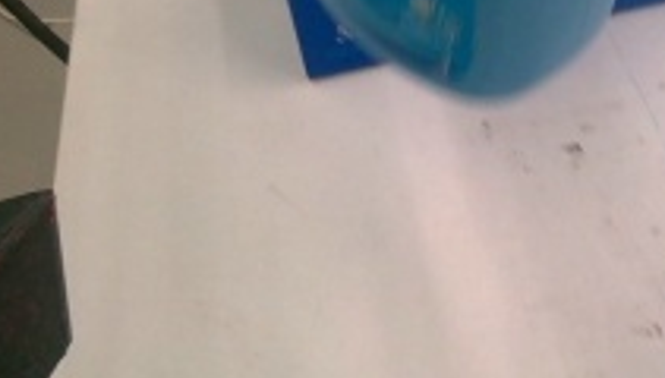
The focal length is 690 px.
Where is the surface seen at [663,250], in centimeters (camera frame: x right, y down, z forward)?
(13.8, 2.6, 28.9)

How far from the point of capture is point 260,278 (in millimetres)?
308

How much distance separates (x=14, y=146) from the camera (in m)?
1.364

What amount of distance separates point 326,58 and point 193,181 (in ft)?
0.302

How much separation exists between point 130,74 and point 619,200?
0.870 feet

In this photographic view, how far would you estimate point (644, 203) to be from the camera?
0.302 m

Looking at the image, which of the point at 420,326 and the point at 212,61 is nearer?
the point at 420,326

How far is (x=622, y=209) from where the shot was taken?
30.2 centimetres

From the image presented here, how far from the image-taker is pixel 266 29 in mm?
392

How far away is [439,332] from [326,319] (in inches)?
1.88

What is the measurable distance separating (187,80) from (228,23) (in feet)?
0.152

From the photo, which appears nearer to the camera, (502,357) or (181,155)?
(502,357)

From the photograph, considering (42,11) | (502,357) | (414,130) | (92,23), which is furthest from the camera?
(42,11)

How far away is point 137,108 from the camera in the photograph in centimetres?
37.2

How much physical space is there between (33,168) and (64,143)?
1.051m

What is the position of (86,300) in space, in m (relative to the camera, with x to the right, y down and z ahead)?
(-0.113, 0.051, 0.314)

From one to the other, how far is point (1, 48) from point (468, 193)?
149.6 cm

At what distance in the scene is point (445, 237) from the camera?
0.306 m

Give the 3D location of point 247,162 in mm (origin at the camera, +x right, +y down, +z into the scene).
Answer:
(-43, -14, 344)

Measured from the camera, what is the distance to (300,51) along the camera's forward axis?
349 mm

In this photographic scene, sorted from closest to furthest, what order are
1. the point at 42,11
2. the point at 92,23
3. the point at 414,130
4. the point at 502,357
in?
the point at 502,357
the point at 414,130
the point at 92,23
the point at 42,11

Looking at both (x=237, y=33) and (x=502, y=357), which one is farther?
(x=237, y=33)

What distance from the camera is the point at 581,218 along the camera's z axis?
0.302m
